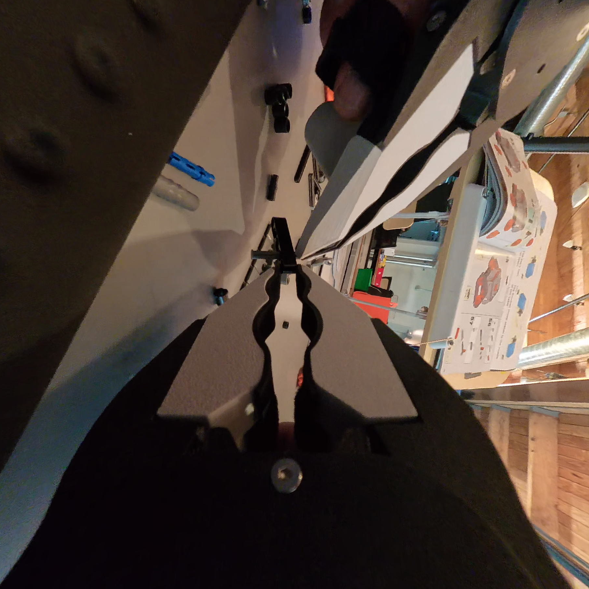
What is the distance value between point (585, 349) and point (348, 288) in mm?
3083

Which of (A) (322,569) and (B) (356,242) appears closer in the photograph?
(A) (322,569)

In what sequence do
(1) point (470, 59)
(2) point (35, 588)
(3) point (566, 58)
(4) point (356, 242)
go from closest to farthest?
(2) point (35, 588)
(1) point (470, 59)
(3) point (566, 58)
(4) point (356, 242)

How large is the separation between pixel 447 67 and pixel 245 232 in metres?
0.11

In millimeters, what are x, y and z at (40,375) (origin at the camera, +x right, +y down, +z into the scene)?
(-53, 17, 53)

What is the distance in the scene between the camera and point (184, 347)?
8.1 centimetres

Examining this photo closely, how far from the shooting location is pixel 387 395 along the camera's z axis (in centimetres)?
6.9

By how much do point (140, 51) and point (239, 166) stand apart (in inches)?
3.12

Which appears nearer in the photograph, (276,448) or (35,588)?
(35,588)

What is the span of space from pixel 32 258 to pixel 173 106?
52 mm

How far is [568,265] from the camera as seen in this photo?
3.92m

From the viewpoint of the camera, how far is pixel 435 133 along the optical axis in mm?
116

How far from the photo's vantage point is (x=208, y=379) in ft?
0.23

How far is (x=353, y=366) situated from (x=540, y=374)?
479.3 cm

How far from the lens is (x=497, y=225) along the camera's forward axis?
31.8cm

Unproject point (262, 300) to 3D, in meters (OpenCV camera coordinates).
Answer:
(-0.013, 0.002, 0.103)

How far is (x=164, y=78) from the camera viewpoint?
0.215ft

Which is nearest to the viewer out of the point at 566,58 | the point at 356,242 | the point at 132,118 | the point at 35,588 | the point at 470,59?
the point at 35,588

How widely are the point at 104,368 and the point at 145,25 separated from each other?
9.4 cm

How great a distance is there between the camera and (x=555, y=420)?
11.981ft

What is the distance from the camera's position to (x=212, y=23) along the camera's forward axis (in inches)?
3.05

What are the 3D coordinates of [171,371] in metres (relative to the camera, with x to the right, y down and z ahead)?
(-0.035, 0.022, 0.074)
